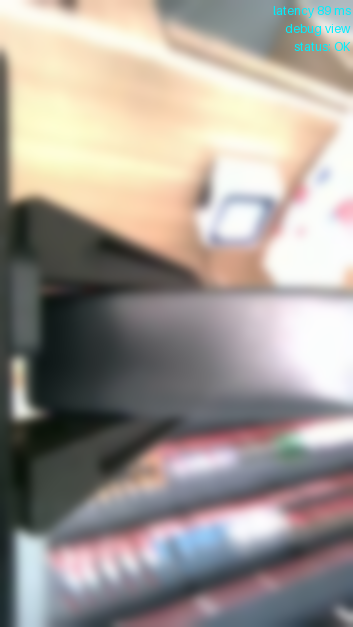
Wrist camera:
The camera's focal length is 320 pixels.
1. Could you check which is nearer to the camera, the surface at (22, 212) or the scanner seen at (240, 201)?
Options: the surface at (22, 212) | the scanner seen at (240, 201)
the surface at (22, 212)
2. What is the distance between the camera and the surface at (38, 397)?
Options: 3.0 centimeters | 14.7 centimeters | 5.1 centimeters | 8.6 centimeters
8.6 centimeters
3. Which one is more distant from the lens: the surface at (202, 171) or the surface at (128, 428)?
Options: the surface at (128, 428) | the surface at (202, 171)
the surface at (202, 171)
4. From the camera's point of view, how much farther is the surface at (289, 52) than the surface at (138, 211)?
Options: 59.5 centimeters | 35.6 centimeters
35.6 centimeters
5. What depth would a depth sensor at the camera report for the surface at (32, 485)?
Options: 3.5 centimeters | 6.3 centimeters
6.3 centimeters
